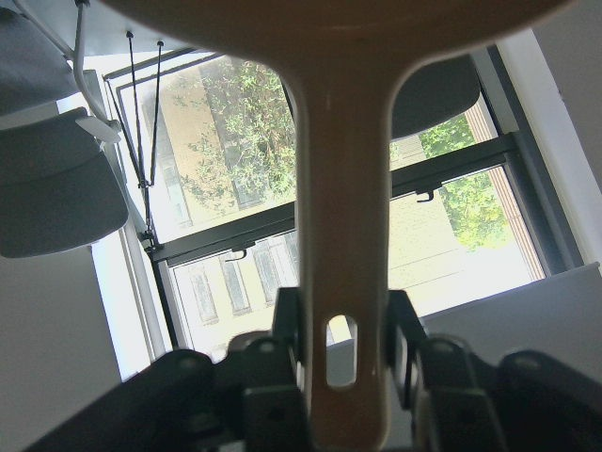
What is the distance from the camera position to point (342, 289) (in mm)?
137

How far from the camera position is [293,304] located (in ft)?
0.463

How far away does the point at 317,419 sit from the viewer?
0.140 m

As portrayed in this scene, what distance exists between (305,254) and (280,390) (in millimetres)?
55

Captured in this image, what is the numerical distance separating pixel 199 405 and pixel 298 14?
0.112m

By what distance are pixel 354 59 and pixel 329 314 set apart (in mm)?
79

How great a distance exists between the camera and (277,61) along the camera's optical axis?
13.3cm

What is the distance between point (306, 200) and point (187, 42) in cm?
6.2

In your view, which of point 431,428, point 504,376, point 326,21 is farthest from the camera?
point 326,21

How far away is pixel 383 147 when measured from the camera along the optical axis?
13.4cm

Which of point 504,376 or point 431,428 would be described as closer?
point 431,428

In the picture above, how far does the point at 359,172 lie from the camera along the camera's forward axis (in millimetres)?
133

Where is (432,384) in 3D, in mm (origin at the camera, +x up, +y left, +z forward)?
(-35, -28, 96)

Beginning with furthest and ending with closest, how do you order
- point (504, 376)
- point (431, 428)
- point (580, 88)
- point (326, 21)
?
1. point (580, 88)
2. point (326, 21)
3. point (504, 376)
4. point (431, 428)

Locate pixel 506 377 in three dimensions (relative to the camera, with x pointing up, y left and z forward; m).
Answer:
(-0.036, -0.048, 0.103)

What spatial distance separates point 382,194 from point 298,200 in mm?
26

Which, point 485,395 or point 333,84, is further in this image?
point 333,84

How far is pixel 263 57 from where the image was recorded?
134 millimetres

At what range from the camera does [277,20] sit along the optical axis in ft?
0.429

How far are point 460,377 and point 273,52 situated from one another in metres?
0.104

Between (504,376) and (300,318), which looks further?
(300,318)

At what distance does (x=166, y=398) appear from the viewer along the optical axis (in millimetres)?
93

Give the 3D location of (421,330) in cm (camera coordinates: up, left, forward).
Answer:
(-3.0, -3.4, 12.5)
